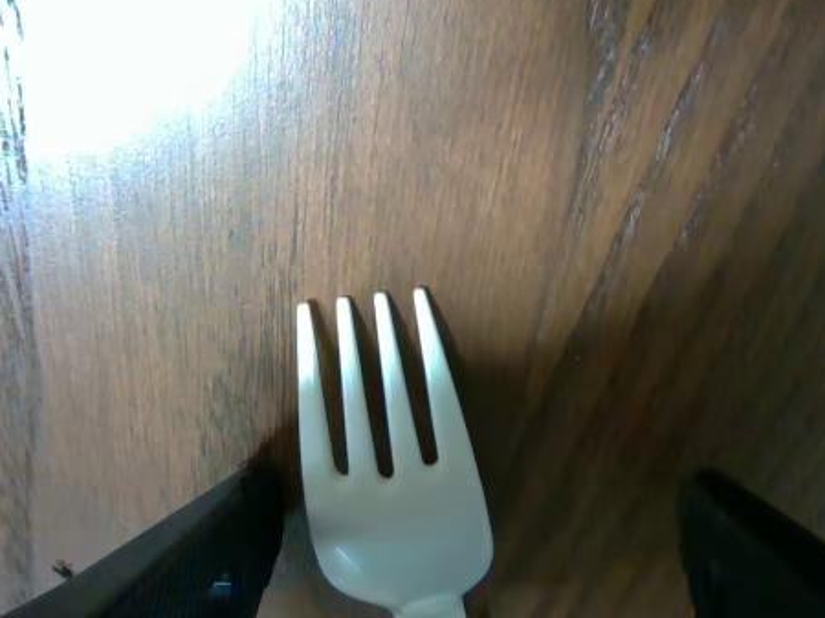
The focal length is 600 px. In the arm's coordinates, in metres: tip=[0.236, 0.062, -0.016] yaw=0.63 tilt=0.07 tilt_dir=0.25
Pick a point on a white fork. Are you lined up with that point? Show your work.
White fork: at (402, 538)
Where the gripper would land: (463, 500)
Gap right in the image ≈ -0.009 m
Gap up in the image ≈ -0.001 m
Image right, in the arm's axes = (cos(yaw), sin(yaw)) = (cos(0.63), sin(0.63)) = (0.808, 0.589)
Image up, in the arm's axes = (-sin(yaw), cos(yaw)) = (-0.589, 0.808)
Move = gap right × image right + gap up × image up = -0.009 × (0.808, 0.589) + (-0.001) × (-0.589, 0.808) = (-0.007, -0.006) m
Goal = tip + move = (0.236, 0.062) + (-0.007, -0.006) = (0.229, 0.056) m
Length of the move = √((-0.007)² + (-0.006)²) = 0.009 m
Lined up (within 0.02 m)? 0.009 < 0.02, so yes
